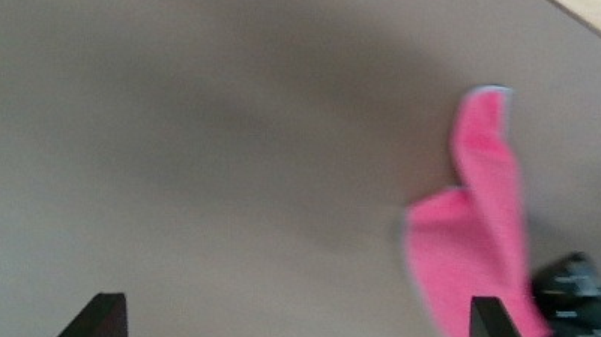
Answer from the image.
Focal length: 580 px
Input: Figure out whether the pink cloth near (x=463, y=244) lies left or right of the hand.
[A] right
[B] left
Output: A
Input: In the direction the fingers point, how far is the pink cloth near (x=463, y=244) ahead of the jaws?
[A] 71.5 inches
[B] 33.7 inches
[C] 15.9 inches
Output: C
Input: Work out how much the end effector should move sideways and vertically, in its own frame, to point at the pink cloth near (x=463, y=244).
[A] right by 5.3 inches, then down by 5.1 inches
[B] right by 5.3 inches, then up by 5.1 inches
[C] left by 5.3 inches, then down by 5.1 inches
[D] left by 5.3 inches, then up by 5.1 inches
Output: A
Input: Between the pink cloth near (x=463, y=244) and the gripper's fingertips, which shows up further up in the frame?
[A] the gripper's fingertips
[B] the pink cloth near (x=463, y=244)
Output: B
